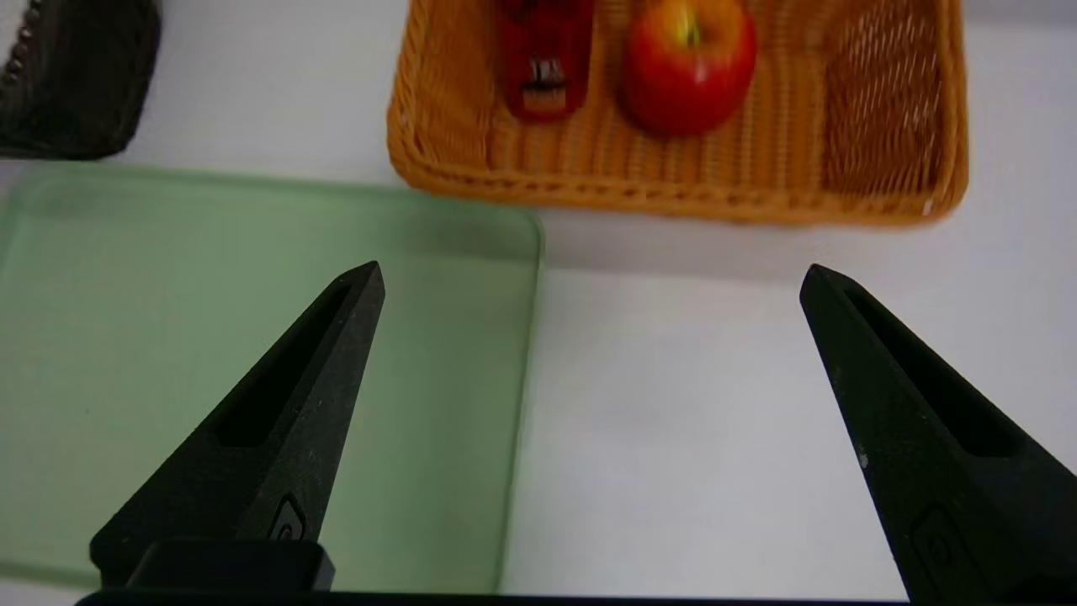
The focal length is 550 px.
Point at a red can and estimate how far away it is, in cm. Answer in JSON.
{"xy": [543, 51], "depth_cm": 29.7}
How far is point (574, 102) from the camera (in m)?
0.346
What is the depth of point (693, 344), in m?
0.342
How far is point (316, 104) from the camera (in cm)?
40.6
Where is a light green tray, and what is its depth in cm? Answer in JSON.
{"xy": [252, 252], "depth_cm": 37.3}
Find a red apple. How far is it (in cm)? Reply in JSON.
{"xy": [688, 72], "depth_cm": 30.2}
